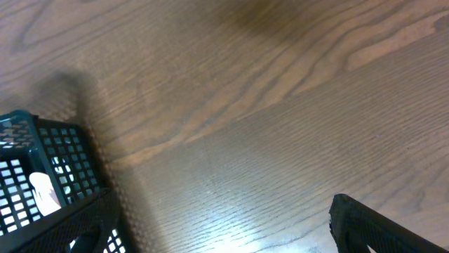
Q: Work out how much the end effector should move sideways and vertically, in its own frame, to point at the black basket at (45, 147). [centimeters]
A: 19.6 to the left, 5.5 down
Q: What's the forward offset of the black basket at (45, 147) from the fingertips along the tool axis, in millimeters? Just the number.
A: 143
